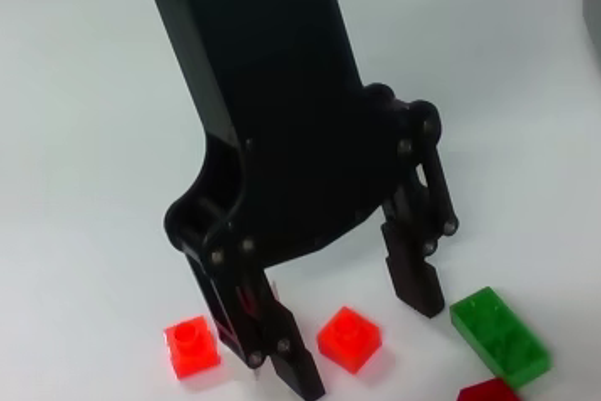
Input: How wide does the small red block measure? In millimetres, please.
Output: 19
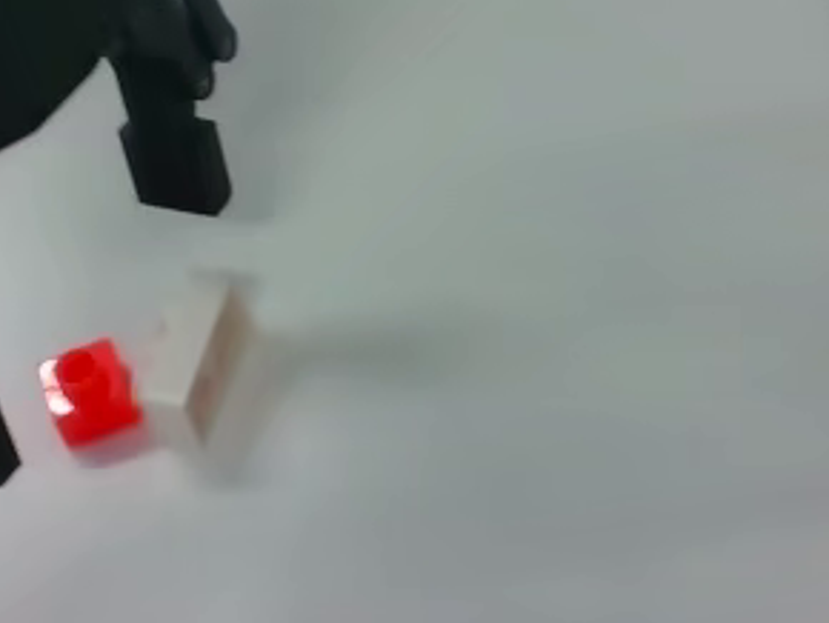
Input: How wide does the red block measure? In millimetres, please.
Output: 17
